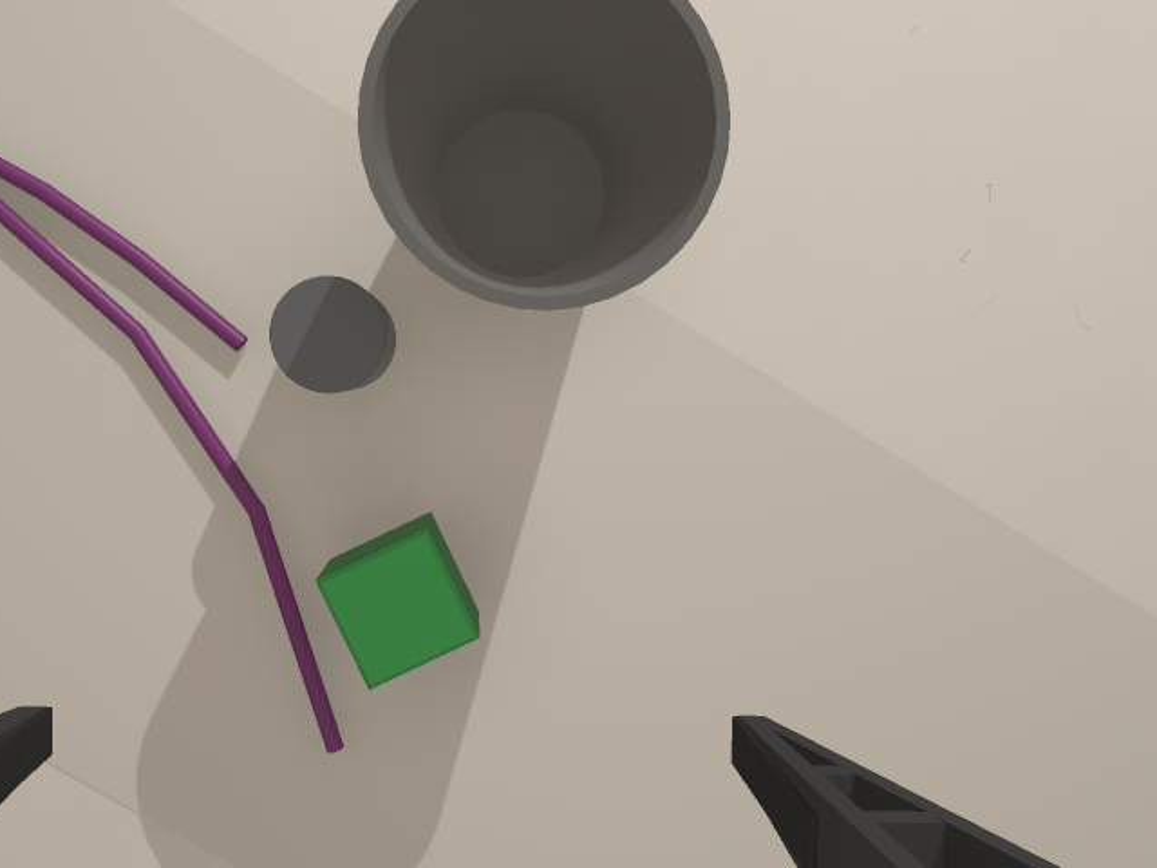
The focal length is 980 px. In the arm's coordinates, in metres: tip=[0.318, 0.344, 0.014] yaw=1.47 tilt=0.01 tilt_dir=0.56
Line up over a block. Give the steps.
Block: at (400, 601)
Spot straight below the gripper: (423, 585)
Offset right in the image: about -0.007 m
Offset up in the image: about -0.005 m
Image right, in the arm's axes = (cos(yaw), sin(yaw)) = (cos(1.47), sin(1.47)) = (0.101, 0.995)
Image up, in the arm's axes = (-sin(yaw), cos(yaw)) = (-0.995, 0.101)
Move = offset right * image right + offset up * image up = -0.007 * (0.101, 0.995) + (-0.005) * (-0.995, 0.101) = (0.004, -0.007) m
New position = tip + move = (0.318, 0.344) + (0.004, -0.007) = (0.322, 0.337) m
Length of the move = sqrt(0.004^2 + (-0.007)^2) = 0.008 m
Lined up already (within 0.02 m)? 0.008 < 0.02, so yes
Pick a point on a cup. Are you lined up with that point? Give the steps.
Cup: at (543, 141)
Spot straight below the gripper: (423, 585)
Offset right in the image: about 0.032 m
Offset up in the image: about 0.125 m
Image right, in the arm's axes = (cos(yaw), sin(yaw)) = (cos(1.47), sin(1.47)) = (0.101, 0.995)
Image up, in the arm's axes = (-sin(yaw), cos(yaw)) = (-0.995, 0.101)
Move = offset right * image right + offset up * image up = 0.032 * (0.101, 0.995) + 0.125 * (-0.995, 0.101) = (-0.121, 0.044) m
New position = tip + move = (0.318, 0.344) + (-0.121, 0.044) = (0.197, 0.388) m
Length of the move = sqrt((-0.121)^2 + 0.044^2) = 0.129 m
Lined up (within 0.02 m)? 0.129 >= 0.02, so no
